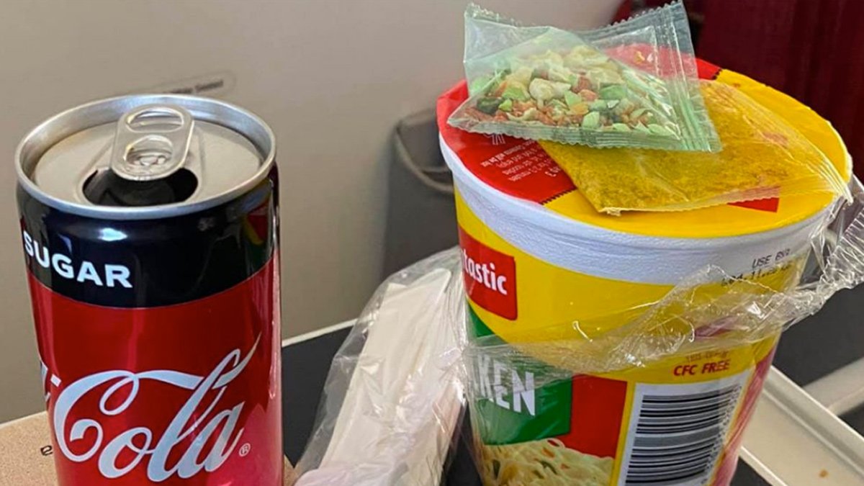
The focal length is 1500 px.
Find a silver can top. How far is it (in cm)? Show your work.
Pixel: (145, 154)
Edge pixels: (18, 162), (275, 146)
Size in the image = sqrt((275 - 18)^2 + (162 - 146)^2) = 257 px
Real size ≈ 5.5 cm
Distance = focal length * real size / size in the image = 1500 * 5.5 / 257 = 32.1 cm
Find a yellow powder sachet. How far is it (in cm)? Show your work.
Pixel: (703, 174)
Edge pixels: (571, 176), (820, 153)
Size in the image = sqrt((820 - 571)^2 + (176 - 153)^2) = 250 px
Real size ≈ 5.7 cm
Distance = focal length * real size / size in the image = 1500 * 5.7 / 250 = 34.2 cm
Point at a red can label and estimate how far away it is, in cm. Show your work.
Pixel: (165, 387)
Edge pixels: (44, 386), (279, 387)
Size in the image = sqrt((279 - 44)^2 + (387 - 386)^2) = 235 px
Real size ≈ 5.0 cm
Distance = focal length * real size / size in the image = 1500 * 5.0 / 235 = 31.9 cm
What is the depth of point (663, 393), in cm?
34.3
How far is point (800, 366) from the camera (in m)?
0.485
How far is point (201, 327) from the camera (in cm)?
31.1
